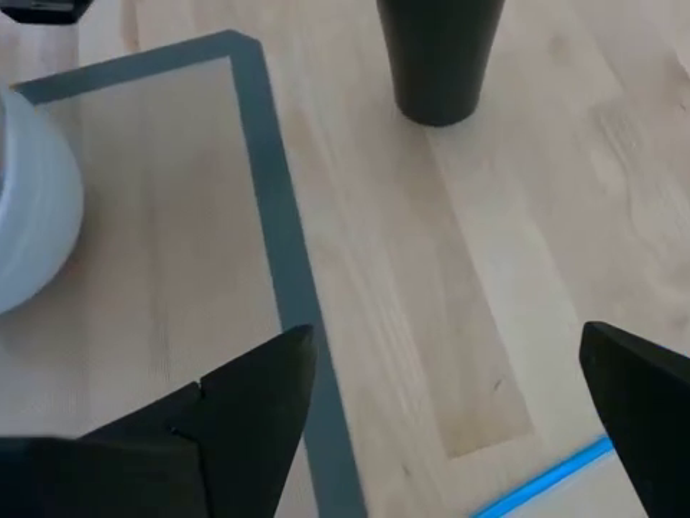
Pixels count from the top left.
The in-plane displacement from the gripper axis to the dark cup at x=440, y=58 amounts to 1.1 centimeters right and 7.0 centimeters up.
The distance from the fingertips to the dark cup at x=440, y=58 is 19.3 centimeters.
